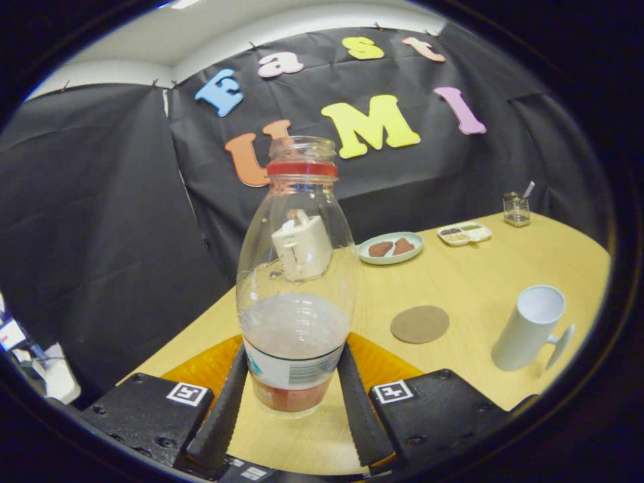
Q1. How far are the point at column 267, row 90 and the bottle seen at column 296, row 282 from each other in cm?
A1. Just about 104.6 cm.

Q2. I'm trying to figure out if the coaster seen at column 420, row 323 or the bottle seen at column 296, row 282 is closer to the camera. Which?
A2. It's the bottle.

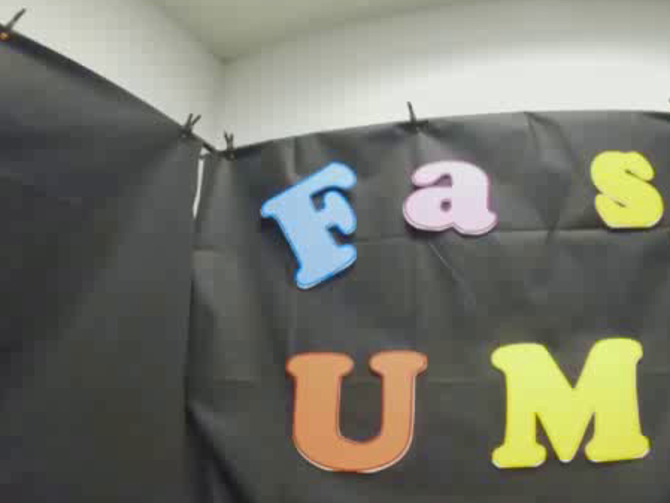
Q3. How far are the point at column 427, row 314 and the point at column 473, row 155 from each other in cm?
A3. Just about 52.8 cm.

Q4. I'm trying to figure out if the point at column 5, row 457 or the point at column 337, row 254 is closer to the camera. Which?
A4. It's the point at column 5, row 457.

